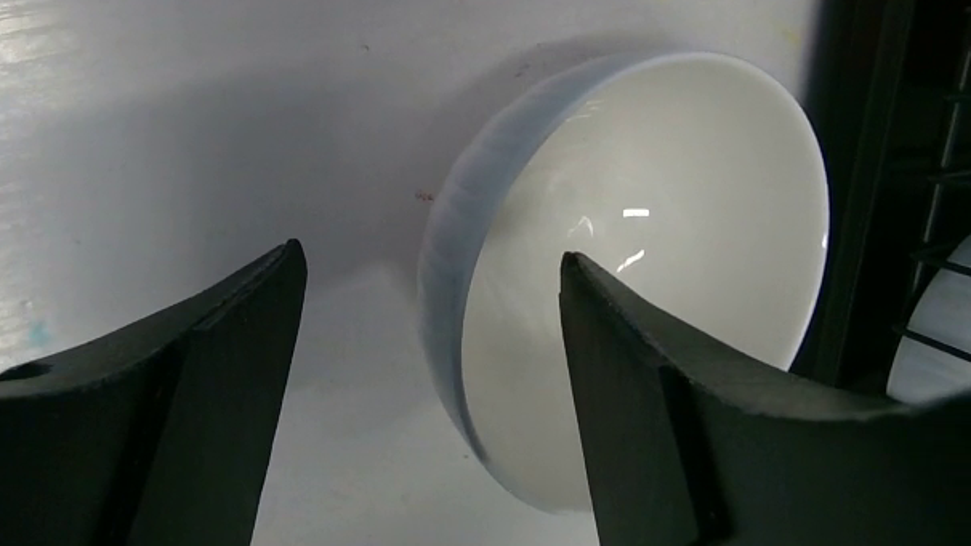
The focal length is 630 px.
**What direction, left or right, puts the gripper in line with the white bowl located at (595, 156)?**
right

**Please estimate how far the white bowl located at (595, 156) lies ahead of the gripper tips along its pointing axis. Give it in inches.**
approximately 2.1 in

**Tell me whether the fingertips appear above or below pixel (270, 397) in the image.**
above

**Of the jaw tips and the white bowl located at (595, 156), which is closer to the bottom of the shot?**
the jaw tips

